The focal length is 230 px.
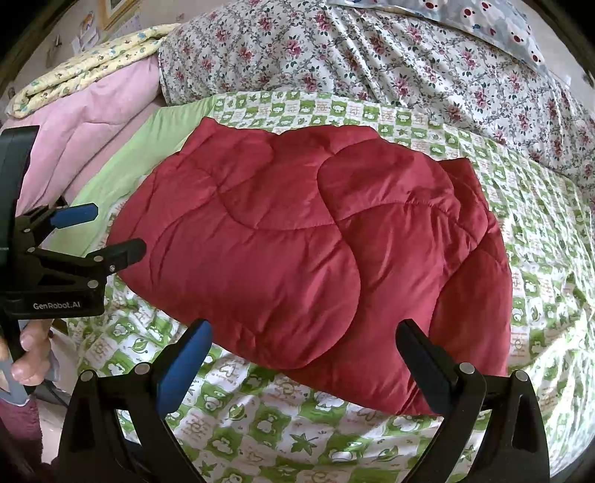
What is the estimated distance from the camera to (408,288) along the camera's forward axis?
152 millimetres

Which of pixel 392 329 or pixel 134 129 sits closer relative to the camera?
pixel 392 329

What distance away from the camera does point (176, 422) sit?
7.37 inches

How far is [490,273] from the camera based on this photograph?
5.78 inches

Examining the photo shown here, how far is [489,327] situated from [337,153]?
0.761 ft

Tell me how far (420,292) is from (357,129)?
0.220 metres

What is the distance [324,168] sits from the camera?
227 millimetres

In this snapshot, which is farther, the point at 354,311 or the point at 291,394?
the point at 291,394

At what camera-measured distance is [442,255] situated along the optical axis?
0.551 ft

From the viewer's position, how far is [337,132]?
25.6cm

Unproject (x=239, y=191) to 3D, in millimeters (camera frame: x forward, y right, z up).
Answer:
(222, -64, 64)

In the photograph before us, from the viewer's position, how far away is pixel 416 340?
0.277 feet

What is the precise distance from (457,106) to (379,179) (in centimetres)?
44.0

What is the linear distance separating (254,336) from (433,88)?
0.601m

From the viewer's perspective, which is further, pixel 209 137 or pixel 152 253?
pixel 209 137

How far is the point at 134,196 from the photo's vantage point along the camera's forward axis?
0.878ft

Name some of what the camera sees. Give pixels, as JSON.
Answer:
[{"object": "yellow printed cloth", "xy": [86, 71]}]

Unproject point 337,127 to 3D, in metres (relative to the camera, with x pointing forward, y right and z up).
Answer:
(0.263, 0.046, 0.164)
